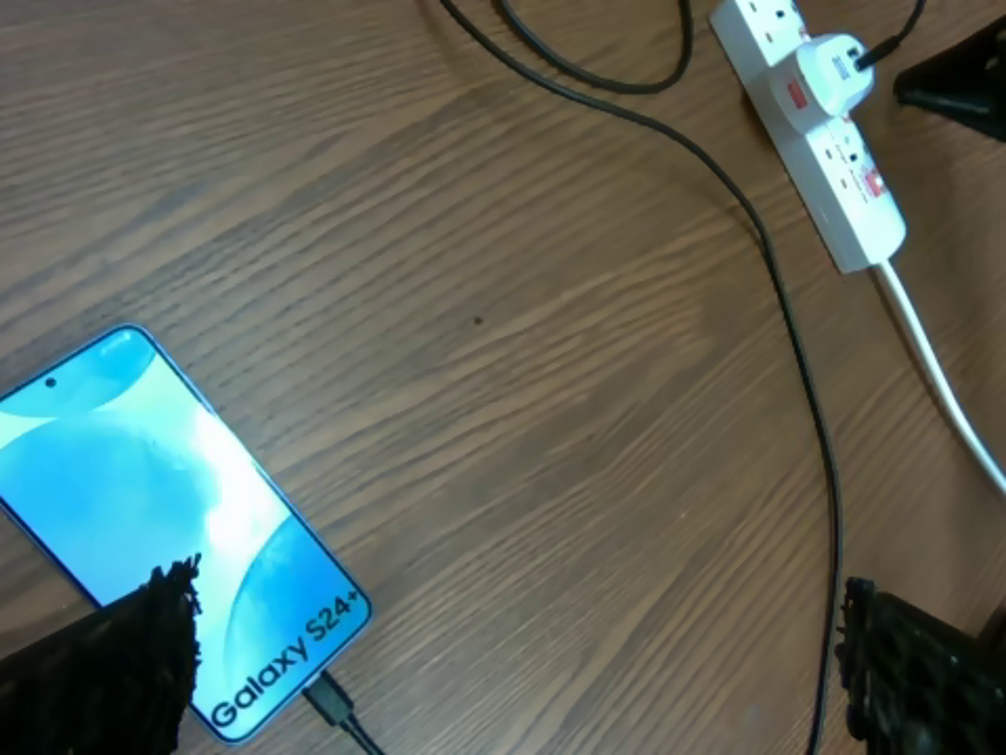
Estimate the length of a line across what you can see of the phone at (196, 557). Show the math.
Actual size ≈ 15.6 cm
Edges: (37, 377), (306, 682)
Size in the image = √((306 − 37)² + (682 − 377)²) = 407 px
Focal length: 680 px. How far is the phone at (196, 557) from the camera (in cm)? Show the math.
Depth = focal length × actual size ÷ size in the image = 680 × 15.6 ÷ 407 = 26.1 cm
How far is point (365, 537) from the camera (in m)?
0.303
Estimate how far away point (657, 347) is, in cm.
39.4
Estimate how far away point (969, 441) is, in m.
0.503
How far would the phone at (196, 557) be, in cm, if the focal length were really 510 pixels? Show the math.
Depth = focal length × actual size ÷ size in the image = 510 × 15.6 ÷ 407 = 19.5 cm
